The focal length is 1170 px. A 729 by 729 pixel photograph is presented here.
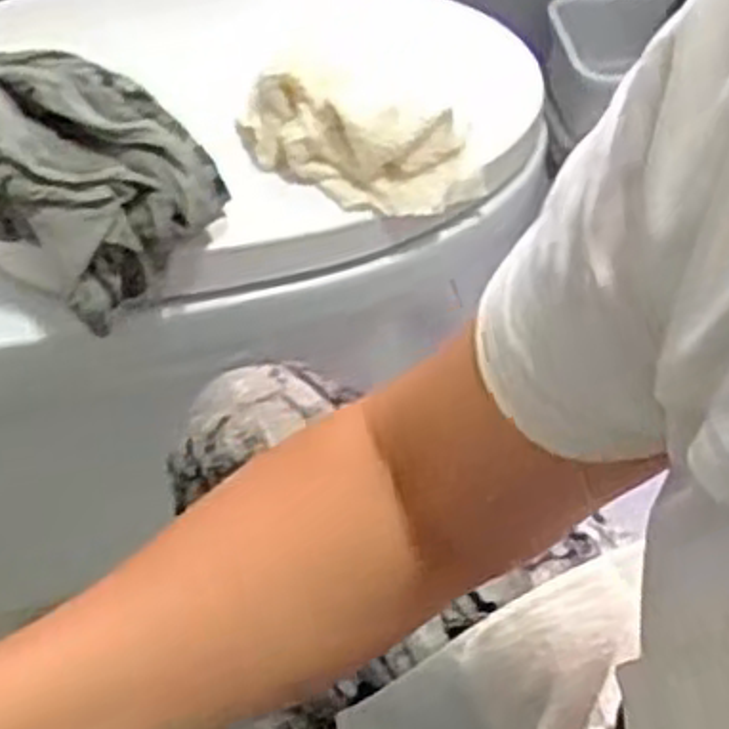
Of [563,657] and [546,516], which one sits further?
[563,657]

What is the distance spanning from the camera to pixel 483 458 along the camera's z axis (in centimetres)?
40.9

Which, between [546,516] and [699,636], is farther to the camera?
[546,516]

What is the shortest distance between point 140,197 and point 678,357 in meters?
0.539

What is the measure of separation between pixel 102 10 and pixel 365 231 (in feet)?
1.317

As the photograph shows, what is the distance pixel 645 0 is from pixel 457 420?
1252mm

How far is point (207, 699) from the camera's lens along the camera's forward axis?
399mm

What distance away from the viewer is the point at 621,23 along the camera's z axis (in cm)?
148.8

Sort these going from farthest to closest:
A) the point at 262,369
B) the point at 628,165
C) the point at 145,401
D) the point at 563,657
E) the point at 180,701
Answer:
1. the point at 145,401
2. the point at 262,369
3. the point at 563,657
4. the point at 180,701
5. the point at 628,165

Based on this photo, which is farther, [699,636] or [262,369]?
[262,369]

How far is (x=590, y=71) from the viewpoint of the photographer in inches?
58.50

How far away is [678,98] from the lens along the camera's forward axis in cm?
27.5

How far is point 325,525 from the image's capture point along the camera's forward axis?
41.0 cm

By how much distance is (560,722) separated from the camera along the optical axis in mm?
557

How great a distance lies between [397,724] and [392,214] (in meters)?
0.360

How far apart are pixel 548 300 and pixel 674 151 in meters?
0.066

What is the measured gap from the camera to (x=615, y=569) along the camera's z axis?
0.581 meters

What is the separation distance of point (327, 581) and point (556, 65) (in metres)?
1.189

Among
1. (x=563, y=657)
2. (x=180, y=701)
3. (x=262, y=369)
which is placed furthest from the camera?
(x=262, y=369)

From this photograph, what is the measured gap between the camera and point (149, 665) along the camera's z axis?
39.4cm

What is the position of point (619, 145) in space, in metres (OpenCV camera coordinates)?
(0.064, -0.055, 0.290)

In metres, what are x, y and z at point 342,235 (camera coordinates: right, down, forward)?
(-0.016, -0.092, 0.837)

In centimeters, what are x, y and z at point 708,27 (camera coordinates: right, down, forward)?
(8.1, -7.9, 27.0)
